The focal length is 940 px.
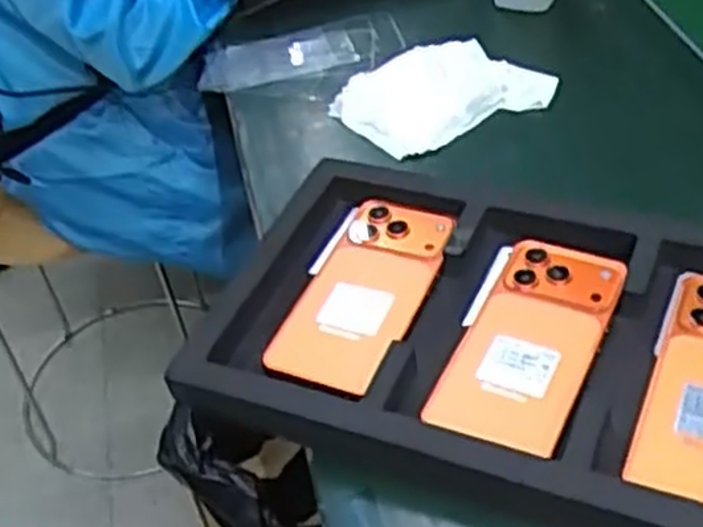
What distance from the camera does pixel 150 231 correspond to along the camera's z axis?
1.102 m

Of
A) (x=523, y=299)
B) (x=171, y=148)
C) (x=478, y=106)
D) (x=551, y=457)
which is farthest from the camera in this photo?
(x=171, y=148)

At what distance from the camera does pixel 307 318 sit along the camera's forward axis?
600 millimetres

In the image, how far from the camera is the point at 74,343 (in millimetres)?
1635

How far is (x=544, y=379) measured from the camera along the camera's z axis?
542mm

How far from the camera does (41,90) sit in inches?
39.54

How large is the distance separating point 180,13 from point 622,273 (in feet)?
1.637

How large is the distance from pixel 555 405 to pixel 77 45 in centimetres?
59.7

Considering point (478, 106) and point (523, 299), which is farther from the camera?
point (478, 106)

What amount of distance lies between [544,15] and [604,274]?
36.5 cm

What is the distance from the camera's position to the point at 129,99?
1039 mm

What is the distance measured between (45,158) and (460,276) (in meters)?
0.630

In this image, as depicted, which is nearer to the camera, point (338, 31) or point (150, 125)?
point (338, 31)

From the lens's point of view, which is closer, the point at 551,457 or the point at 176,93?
the point at 551,457

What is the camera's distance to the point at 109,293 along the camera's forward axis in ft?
5.448

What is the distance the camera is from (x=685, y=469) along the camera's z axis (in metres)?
0.483

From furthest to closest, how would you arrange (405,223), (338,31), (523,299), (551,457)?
1. (338,31)
2. (405,223)
3. (523,299)
4. (551,457)

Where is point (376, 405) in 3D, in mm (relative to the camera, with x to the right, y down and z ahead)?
(14, 80, 527)

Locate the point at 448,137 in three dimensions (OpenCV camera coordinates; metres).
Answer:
(0.076, -0.100, 0.742)

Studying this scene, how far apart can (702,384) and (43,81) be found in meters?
0.754

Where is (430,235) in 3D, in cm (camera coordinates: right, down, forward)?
(5.4, -1.9, 63.3)

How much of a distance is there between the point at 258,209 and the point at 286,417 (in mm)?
220

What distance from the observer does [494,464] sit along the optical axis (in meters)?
0.491
